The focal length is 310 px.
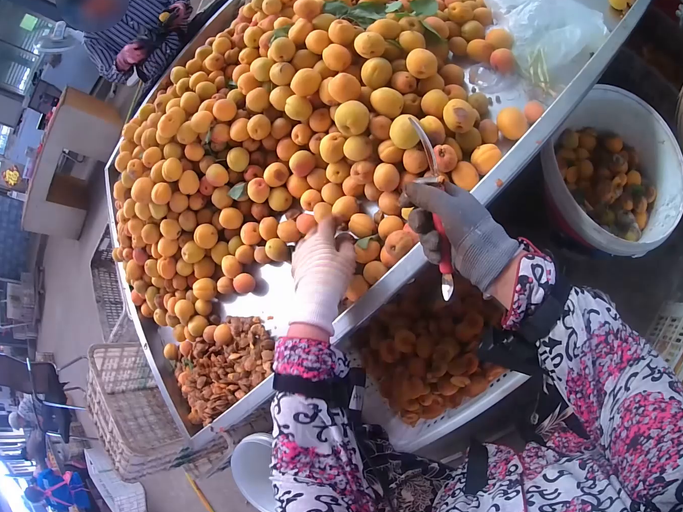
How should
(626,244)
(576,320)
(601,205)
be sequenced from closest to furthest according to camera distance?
(576,320) < (626,244) < (601,205)

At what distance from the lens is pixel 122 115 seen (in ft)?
7.752

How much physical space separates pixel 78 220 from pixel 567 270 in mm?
3331

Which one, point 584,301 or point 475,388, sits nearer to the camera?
point 584,301

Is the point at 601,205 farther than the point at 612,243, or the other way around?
the point at 601,205

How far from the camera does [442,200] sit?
279 millimetres

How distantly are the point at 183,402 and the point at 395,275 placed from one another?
56.9cm

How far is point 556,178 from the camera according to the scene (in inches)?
15.37

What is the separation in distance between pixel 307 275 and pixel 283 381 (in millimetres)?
128

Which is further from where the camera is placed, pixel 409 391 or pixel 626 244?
pixel 409 391

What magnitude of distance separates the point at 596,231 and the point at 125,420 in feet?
4.452

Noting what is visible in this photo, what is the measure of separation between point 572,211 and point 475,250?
27.1cm

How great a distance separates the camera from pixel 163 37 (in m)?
0.892

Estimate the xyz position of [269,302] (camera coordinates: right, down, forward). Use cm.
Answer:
(-12.9, 8.2, 54.2)

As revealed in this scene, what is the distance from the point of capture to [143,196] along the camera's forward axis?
51.0 cm

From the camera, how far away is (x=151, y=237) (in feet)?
1.836

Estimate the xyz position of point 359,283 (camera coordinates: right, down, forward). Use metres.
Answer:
(0.025, 0.039, 0.434)

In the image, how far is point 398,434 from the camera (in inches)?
22.79

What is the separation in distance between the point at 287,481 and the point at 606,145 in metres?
0.822

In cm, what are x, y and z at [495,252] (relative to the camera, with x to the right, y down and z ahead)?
(14.0, -0.2, 25.8)

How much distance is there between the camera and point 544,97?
357 mm

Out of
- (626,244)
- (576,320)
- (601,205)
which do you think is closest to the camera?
(576,320)

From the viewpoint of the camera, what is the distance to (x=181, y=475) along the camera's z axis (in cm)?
77.0
